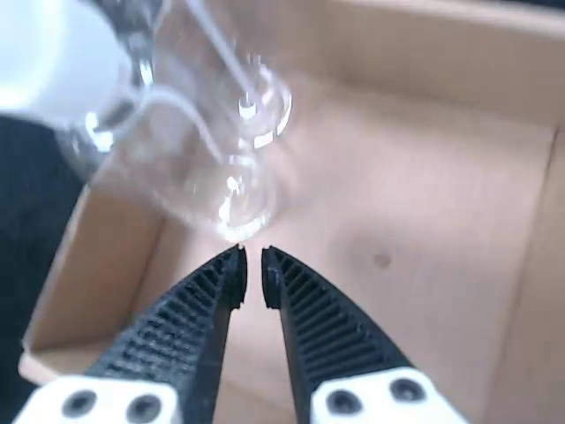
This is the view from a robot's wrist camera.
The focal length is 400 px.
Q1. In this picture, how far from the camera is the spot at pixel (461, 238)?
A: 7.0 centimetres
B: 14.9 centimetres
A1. B: 14.9 centimetres

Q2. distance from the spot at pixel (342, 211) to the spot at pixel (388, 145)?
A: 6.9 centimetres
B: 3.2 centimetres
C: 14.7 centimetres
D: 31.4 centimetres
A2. B: 3.2 centimetres

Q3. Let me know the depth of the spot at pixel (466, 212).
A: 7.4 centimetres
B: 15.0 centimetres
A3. B: 15.0 centimetres

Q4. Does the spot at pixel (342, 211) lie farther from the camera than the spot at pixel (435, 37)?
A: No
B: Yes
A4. B: Yes

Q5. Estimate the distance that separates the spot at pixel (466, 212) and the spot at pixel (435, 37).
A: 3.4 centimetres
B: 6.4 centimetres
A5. B: 6.4 centimetres

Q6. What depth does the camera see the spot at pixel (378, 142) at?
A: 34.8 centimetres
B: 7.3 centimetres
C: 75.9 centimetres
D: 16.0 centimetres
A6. D: 16.0 centimetres

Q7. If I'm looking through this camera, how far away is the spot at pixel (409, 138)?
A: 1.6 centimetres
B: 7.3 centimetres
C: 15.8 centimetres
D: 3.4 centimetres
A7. C: 15.8 centimetres

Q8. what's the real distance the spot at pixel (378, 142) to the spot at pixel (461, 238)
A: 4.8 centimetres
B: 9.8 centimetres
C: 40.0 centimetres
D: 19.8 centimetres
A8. A: 4.8 centimetres

